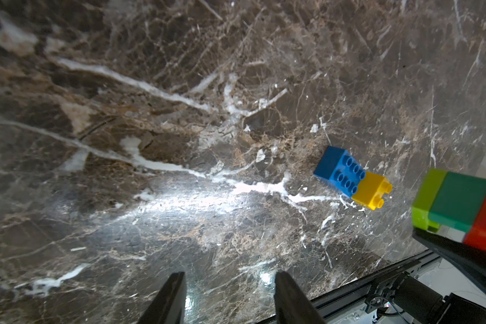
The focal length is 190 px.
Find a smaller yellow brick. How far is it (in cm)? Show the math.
Location: (371, 190)
Opposite edges: (364, 206), (381, 176)
Apparent size = sqrt((381 - 364)^2 + (206 - 176)^2) = 34 px
True size: about 3.4 cm
Distance = focal length * true size / apparent size = 190 * 3.4 / 34 = 19.0 cm
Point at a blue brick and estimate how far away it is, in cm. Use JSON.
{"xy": [337, 168], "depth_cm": 18.8}
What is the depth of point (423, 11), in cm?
20.7
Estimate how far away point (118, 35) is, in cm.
10.0
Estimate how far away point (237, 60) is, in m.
0.132
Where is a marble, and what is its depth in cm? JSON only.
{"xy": [165, 119], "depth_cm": 12.1}
